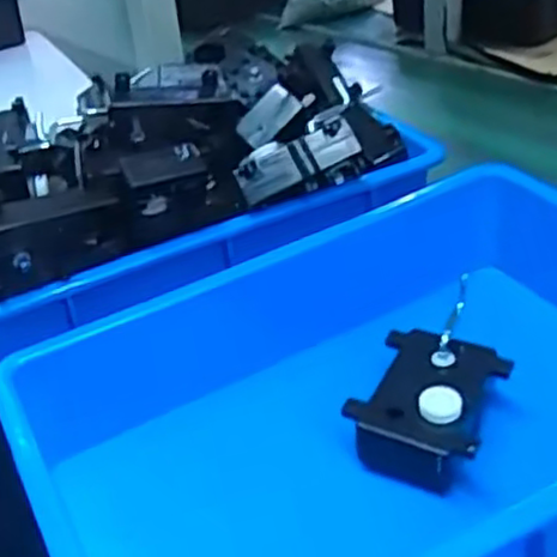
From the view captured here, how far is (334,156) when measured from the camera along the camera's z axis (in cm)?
63.6

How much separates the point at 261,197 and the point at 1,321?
0.22m

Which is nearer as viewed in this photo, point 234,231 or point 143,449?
point 143,449

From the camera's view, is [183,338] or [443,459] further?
[183,338]

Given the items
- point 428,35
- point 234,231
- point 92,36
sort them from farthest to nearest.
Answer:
point 92,36 > point 428,35 > point 234,231

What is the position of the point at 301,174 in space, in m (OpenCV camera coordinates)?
(0.017, -0.082, 0.629)

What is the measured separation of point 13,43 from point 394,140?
95.5 cm

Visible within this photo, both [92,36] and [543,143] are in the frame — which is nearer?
[543,143]

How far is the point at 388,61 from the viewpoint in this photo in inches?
46.97

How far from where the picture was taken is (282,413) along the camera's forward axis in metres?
0.59

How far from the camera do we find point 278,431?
583mm

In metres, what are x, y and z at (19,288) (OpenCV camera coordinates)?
(-0.185, 0.007, 0.571)

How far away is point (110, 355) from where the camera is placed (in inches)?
24.11

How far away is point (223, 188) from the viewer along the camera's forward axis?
69.7 centimetres

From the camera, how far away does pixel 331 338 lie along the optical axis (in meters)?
0.63

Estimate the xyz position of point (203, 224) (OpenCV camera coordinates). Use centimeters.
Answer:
(-6.0, -4.3, 63.6)

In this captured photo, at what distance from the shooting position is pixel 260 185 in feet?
2.07

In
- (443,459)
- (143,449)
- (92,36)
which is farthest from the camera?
(92,36)

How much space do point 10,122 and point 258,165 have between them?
21.4cm

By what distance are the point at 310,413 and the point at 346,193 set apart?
0.18 metres

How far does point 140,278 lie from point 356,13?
0.93 m

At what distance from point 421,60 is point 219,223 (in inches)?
25.81

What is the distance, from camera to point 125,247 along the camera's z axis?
0.60m
